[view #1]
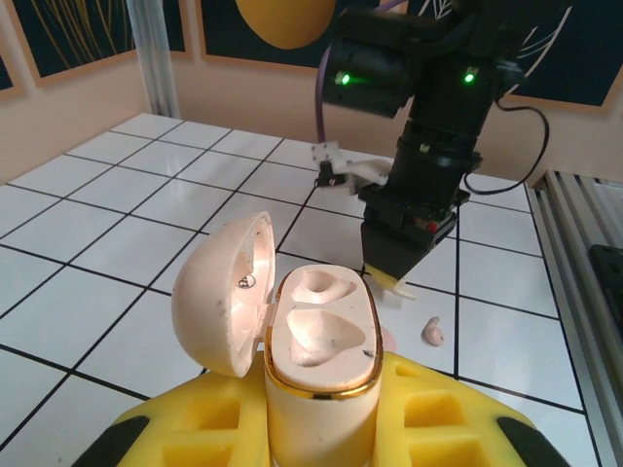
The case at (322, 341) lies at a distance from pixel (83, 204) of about 51.4 centimetres.
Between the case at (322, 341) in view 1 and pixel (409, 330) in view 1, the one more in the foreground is the case at (322, 341) in view 1.
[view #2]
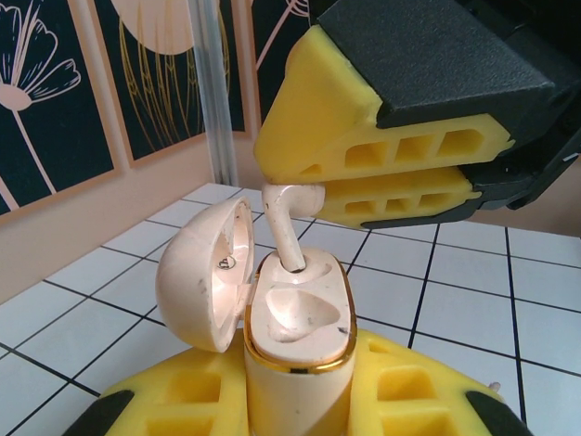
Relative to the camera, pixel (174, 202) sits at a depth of 74.6 centimetres.
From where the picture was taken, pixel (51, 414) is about 33.1 centimetres away.
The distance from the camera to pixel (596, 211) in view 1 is 54.0 centimetres.
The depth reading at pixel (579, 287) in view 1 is 42.3 centimetres.
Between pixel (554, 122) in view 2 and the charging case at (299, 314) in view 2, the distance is 8.9 centimetres.
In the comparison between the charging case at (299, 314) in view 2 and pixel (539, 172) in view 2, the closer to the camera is the charging case at (299, 314) in view 2.
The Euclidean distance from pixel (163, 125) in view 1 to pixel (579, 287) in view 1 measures 68.4 centimetres.
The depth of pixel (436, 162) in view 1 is 28.8 centimetres.
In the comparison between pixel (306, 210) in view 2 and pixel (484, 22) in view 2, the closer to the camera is pixel (484, 22) in view 2.
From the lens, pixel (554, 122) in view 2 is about 10.2 centimetres away.
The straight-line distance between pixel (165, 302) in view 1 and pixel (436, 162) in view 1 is 27.5 centimetres.
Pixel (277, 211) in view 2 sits 9.5 centimetres from the camera.
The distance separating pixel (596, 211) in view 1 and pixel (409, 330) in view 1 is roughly 38.2 centimetres.
